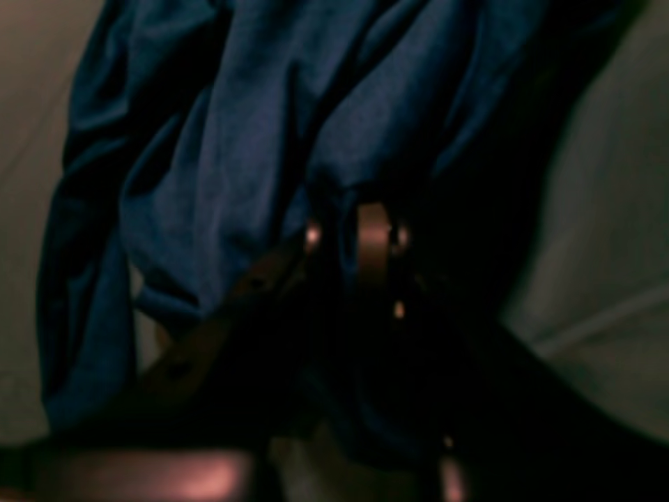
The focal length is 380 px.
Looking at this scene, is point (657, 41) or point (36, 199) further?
point (36, 199)

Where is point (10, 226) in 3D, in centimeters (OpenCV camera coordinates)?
(-19.6, -1.5, 23.9)

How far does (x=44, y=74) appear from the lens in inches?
8.98

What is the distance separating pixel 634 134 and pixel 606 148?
0.010 m

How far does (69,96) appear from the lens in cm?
21.9

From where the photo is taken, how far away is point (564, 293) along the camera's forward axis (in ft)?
0.459

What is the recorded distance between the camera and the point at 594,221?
136 mm

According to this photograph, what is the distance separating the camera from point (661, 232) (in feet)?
0.423

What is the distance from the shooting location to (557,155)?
0.137 meters

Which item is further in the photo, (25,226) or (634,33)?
(25,226)

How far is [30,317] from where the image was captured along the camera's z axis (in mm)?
232

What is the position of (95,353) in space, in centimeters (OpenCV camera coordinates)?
(-12.1, 5.2, 19.8)

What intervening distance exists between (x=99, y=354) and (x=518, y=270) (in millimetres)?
203

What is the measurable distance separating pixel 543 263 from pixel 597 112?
5.9 centimetres

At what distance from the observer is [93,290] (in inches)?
8.16

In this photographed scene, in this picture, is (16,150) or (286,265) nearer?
(286,265)

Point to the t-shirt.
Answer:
(236, 139)
